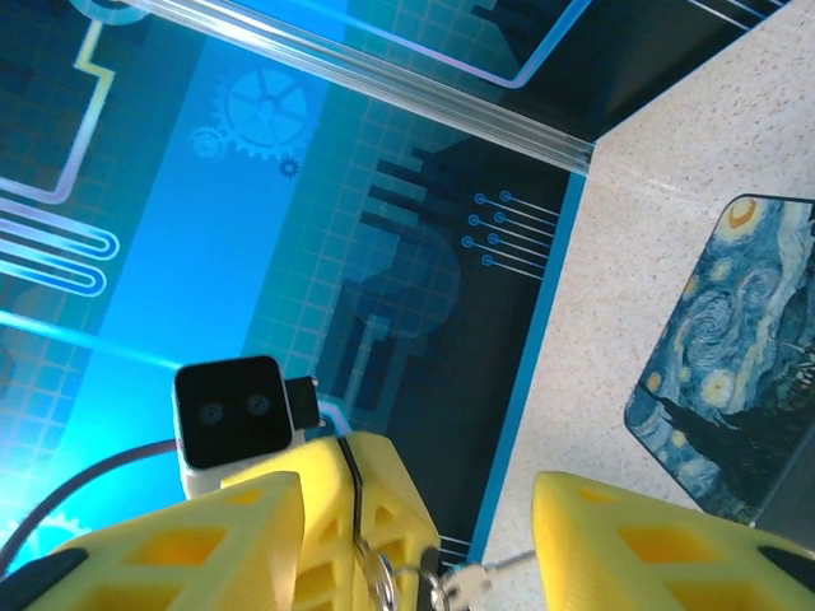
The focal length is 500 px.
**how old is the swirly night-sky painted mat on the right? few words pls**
can't tell from the photo

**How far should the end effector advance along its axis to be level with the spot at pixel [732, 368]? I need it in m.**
0.17 meters.

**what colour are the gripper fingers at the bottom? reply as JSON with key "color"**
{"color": "yellow"}

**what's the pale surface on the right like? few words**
speckled, off-white surface

